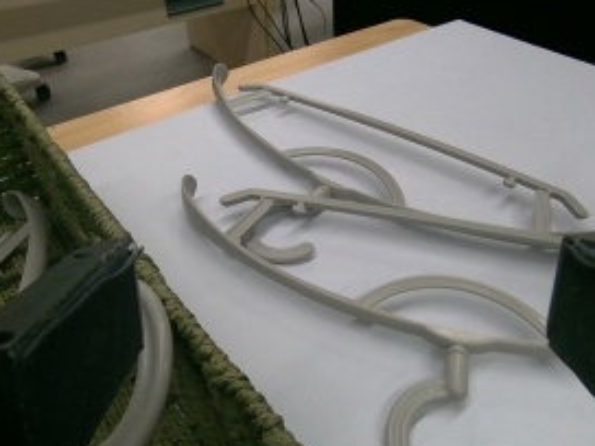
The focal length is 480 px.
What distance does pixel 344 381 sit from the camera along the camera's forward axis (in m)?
0.256

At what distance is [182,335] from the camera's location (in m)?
0.137

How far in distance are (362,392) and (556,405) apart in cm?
10.2

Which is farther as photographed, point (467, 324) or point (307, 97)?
point (307, 97)

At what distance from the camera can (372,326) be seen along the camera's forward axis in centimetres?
28.4

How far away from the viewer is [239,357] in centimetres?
26.5

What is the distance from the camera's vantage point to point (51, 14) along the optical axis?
1.270 meters

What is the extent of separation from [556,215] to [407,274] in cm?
14.1

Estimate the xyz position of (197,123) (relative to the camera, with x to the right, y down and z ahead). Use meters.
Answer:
(-0.097, -0.097, 0.461)

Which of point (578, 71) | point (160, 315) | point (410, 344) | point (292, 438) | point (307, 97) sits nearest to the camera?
point (292, 438)

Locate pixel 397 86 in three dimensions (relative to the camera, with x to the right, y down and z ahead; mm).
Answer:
(112, -154, 536)

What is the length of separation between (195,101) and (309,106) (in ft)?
0.462

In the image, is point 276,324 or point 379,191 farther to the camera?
point 379,191

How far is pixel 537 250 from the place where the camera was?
336mm

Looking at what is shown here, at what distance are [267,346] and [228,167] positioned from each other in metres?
0.185

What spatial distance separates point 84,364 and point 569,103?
22.33 inches

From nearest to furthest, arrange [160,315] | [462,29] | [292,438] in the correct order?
[292,438]
[160,315]
[462,29]

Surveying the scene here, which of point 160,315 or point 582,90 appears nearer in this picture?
point 160,315

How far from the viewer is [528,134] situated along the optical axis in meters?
0.459

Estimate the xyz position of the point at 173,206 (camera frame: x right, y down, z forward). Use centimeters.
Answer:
(-9.6, -1.3, 36.6)

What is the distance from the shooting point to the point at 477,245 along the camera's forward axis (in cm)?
33.9

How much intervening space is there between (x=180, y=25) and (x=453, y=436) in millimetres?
2448

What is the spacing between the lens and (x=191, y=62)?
1998 mm
